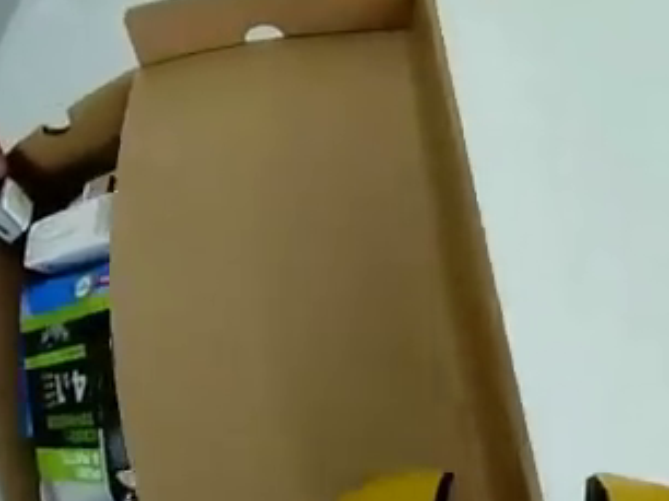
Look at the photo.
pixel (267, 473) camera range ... 0.165 m
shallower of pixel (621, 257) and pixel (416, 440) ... pixel (416, 440)
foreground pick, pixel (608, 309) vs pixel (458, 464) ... pixel (458, 464)
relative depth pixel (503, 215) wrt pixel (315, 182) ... 0.037 m
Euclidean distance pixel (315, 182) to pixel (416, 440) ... 0.111 m
